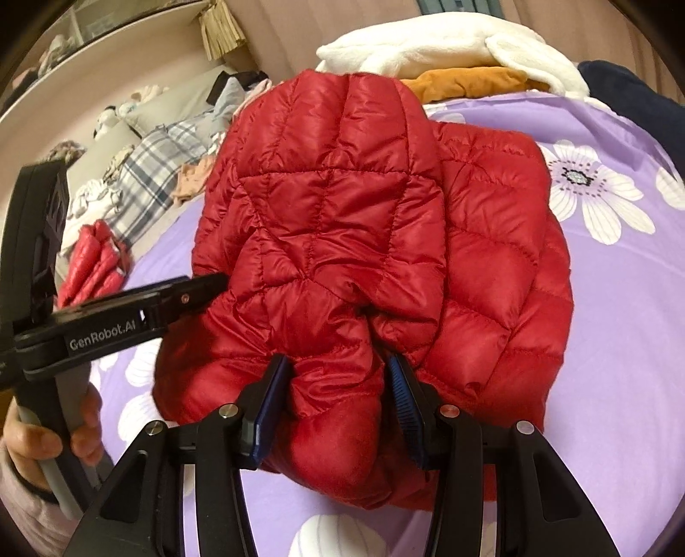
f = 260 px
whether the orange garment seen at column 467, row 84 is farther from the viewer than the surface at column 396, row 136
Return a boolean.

True

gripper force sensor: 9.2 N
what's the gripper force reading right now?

the gripper force sensor reads 9.2 N.

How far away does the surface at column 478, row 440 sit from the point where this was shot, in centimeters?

6.1

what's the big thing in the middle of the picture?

a red puffer jacket

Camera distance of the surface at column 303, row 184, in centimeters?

11.4

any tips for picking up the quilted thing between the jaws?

grip a thick fold gently and lift slowly so the thin fabric doesn't snag or unfold.

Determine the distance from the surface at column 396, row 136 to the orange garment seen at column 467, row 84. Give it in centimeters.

34.6

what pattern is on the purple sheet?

big white flowers

